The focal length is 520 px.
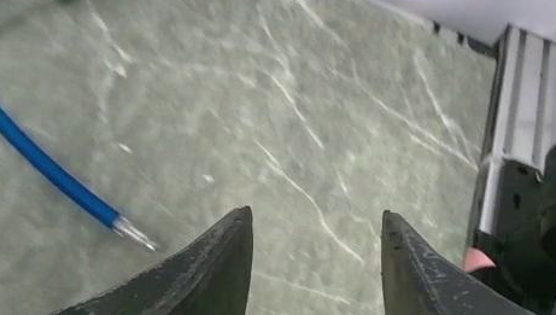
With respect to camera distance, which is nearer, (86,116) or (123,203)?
(123,203)

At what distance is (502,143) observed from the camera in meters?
0.474

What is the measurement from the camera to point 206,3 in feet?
1.666

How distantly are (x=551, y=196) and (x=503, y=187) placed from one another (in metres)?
0.129

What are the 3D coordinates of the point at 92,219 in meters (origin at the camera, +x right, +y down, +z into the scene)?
(-0.128, 0.043, 0.381)

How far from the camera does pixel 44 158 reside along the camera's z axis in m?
0.384

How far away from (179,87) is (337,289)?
0.212m

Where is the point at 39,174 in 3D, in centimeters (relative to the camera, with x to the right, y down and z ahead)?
(-16.8, 1.2, 39.2)

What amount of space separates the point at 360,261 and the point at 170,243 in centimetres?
14.0

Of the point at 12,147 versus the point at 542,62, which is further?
the point at 542,62

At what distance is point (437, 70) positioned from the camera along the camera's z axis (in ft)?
1.685

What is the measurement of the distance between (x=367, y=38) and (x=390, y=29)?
31 millimetres

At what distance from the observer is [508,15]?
22.13 inches

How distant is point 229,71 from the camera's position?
18.48 inches

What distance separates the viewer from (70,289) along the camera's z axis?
1.163ft

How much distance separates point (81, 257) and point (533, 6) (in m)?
0.504

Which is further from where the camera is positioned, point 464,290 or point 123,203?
point 123,203

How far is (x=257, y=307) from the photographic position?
36.5 cm

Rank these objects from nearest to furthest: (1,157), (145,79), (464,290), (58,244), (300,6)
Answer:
(464,290) < (58,244) < (1,157) < (145,79) < (300,6)

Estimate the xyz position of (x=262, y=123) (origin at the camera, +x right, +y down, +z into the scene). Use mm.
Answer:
(-12, -28, 446)

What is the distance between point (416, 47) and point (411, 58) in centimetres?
1.8

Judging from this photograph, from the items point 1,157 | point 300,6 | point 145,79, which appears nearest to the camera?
point 1,157

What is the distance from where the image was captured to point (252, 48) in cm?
48.7
